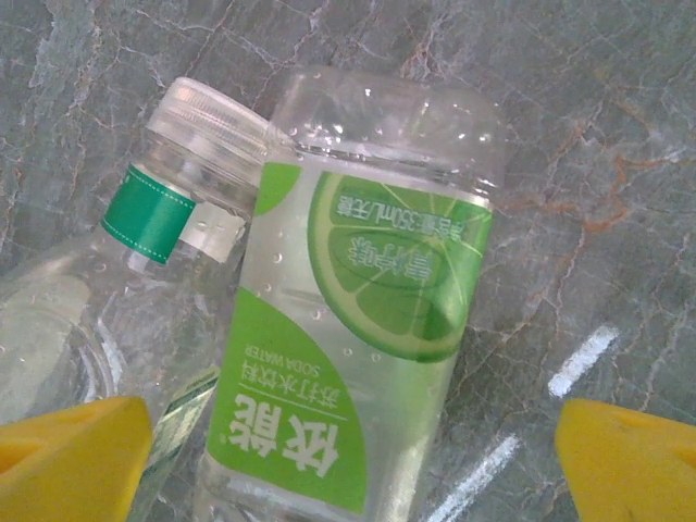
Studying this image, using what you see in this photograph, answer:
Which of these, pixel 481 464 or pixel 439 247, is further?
pixel 481 464

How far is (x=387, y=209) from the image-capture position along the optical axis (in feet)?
0.30

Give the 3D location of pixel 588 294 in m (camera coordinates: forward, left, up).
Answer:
(0.137, -0.076, -0.012)

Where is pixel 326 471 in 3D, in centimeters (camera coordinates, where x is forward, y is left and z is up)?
(9.3, 0.6, -4.7)

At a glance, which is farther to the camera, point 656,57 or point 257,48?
point 257,48

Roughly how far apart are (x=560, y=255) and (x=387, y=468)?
0.09 metres

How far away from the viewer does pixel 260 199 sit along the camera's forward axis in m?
0.10

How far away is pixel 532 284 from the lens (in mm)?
139

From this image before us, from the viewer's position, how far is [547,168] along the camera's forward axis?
138mm

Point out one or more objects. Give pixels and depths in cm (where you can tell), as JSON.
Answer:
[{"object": "green-banded clear bottle", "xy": [121, 283]}, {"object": "green-labelled bottle", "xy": [359, 360], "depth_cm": 9.2}]

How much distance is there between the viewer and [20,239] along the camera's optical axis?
0.567ft

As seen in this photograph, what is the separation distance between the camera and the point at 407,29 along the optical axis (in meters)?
0.15

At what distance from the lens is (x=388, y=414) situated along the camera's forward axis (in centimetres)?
9.2

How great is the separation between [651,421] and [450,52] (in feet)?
0.40

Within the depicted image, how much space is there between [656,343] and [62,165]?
0.23 m

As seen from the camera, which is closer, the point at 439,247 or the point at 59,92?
the point at 439,247

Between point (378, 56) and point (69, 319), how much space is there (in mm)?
125

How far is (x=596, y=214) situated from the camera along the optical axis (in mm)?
136
